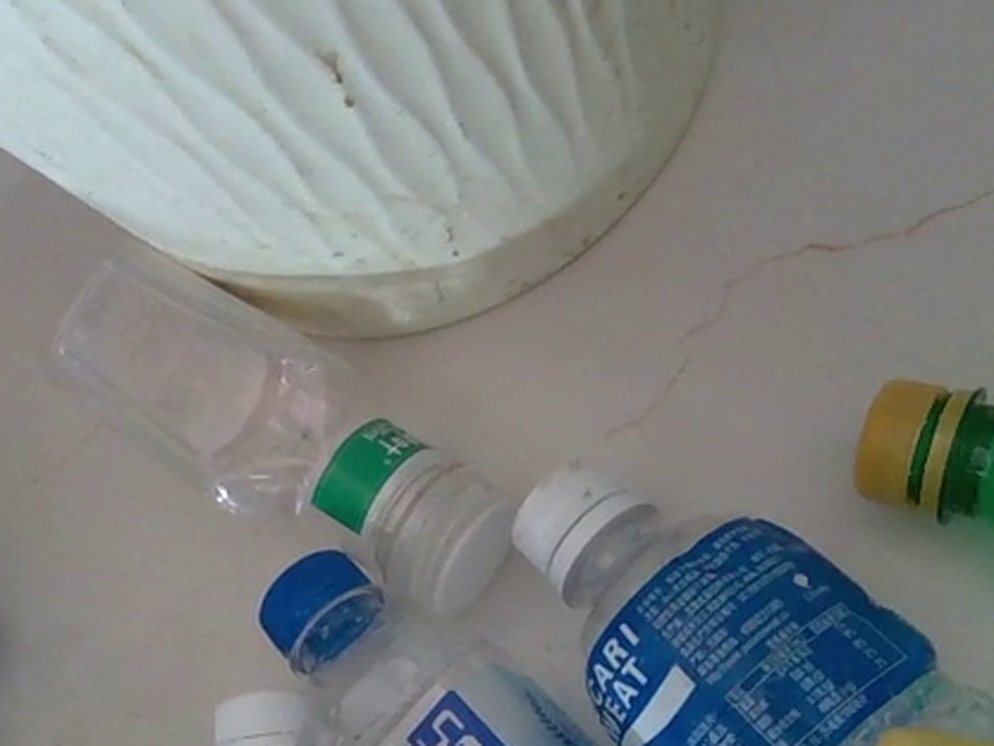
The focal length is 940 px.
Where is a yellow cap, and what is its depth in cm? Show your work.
Pixel: (913, 414)
Endpoints: (889, 503), (929, 382)
Apparent size = sqrt((929 - 889)^2 + (503 - 382)^2) = 127 px
Real size: about 2.9 cm
Depth = focal length * real size / apparent size = 940 * 2.9 / 127 = 21.5 cm
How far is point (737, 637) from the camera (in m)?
0.185
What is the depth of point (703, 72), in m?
0.296
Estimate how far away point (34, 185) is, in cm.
45.0
